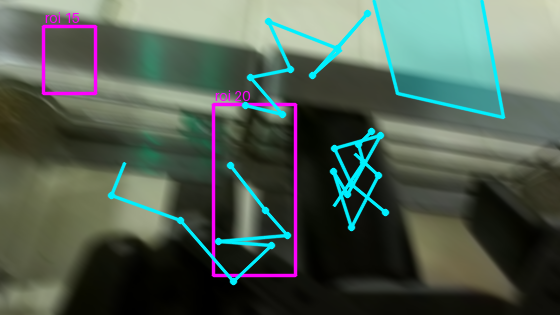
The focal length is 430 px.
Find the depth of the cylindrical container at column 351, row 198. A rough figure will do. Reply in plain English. It's 144 millimetres away.
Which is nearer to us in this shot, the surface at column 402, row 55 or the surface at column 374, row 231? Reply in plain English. The closer one is the surface at column 374, row 231.
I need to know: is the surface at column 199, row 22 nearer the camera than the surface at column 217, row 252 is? No.
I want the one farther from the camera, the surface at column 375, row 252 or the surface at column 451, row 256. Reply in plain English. It's the surface at column 451, row 256.
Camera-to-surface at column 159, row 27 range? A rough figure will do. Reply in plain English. The surface at column 159, row 27 sits about 272 millimetres away.
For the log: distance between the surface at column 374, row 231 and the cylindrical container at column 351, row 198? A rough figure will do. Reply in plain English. About 13 millimetres, straight-line.
